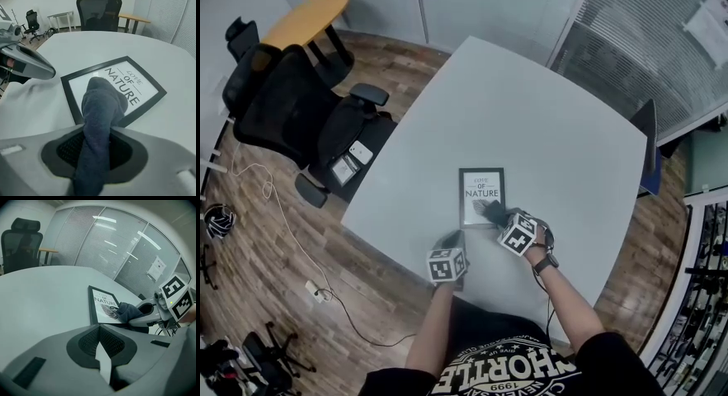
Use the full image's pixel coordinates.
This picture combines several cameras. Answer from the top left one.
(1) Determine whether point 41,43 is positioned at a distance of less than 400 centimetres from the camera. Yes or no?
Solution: Yes
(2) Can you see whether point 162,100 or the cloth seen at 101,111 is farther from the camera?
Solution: Point 162,100
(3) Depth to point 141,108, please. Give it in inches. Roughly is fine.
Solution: 5 inches
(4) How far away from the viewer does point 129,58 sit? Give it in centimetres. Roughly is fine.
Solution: 21 centimetres
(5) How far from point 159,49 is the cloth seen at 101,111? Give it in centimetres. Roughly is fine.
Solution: 43 centimetres
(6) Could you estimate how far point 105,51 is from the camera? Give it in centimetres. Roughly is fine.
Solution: 24 centimetres
